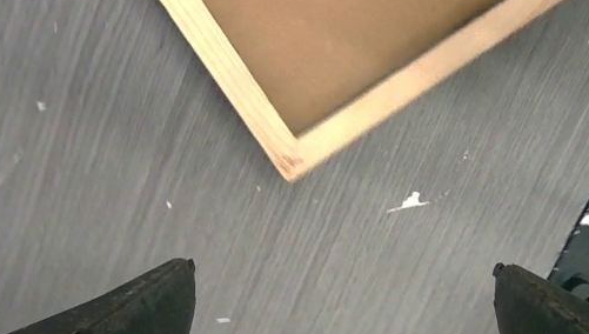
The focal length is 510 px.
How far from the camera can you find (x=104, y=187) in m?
0.26

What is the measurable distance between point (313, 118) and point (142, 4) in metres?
0.09

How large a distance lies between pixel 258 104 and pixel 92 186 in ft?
0.30

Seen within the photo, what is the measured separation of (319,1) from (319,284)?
0.15 metres

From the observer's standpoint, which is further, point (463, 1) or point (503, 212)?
point (503, 212)

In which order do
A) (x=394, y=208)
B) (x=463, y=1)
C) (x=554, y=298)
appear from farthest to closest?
(x=394, y=208)
(x=463, y=1)
(x=554, y=298)

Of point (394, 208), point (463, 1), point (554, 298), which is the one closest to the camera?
point (554, 298)

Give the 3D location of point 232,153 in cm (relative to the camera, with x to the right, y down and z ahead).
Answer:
(-3.1, -0.6, 26.3)

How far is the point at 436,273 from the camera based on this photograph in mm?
281

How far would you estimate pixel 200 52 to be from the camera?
244 millimetres

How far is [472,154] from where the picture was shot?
27.1 centimetres

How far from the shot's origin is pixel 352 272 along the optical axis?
10.93 inches

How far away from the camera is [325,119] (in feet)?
0.83

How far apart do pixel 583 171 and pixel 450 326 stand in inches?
4.69

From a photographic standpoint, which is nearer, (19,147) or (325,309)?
(19,147)

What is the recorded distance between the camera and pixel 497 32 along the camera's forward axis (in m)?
0.24

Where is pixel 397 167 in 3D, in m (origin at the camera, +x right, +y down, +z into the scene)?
(0.056, 0.000, 0.270)

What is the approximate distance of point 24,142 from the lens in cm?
25.7

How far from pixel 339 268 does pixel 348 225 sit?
2.5 centimetres

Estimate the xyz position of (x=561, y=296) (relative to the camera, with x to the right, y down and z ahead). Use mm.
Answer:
(59, 28, 104)

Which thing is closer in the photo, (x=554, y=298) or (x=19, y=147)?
(x=554, y=298)

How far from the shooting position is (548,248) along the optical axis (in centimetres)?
28.3

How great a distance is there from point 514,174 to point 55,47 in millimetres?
240
